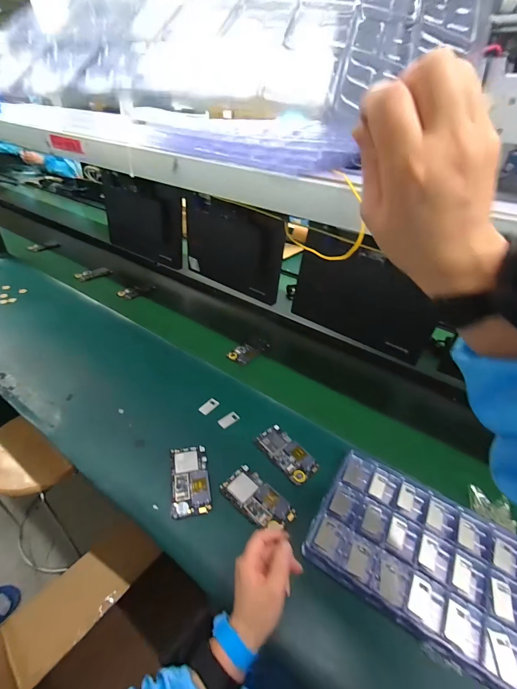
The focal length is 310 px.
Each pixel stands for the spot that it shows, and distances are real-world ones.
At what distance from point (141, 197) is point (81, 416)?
76.5cm

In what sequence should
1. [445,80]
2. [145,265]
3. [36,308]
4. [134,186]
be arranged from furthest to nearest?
[145,265], [134,186], [36,308], [445,80]

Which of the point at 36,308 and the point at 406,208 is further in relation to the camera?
the point at 36,308

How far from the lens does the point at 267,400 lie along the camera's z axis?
28.01 inches

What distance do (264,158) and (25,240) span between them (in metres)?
1.290

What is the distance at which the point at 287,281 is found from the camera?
118.4 cm

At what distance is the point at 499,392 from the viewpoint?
200 millimetres

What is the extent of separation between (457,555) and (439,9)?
2.139ft

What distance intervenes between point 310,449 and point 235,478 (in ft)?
0.543

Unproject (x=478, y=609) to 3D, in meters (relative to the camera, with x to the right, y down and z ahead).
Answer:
(0.304, 0.366, 0.423)

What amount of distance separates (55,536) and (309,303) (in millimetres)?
1194

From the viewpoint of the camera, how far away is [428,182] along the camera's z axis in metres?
0.163

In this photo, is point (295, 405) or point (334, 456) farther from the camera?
point (295, 405)

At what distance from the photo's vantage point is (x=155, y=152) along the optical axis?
0.557 metres

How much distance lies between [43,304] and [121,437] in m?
0.604

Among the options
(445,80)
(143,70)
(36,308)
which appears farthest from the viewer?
(36,308)

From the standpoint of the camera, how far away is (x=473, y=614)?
0.423m

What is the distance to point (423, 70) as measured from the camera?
15.1 cm

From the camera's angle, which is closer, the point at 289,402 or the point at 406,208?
the point at 406,208

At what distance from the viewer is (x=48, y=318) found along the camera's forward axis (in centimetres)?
89.7

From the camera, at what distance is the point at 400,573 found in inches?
17.70

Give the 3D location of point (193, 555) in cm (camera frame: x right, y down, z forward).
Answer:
(-9.7, 31.8, 45.9)

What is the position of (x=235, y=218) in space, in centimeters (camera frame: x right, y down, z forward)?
(-6.6, -36.3, 90.2)
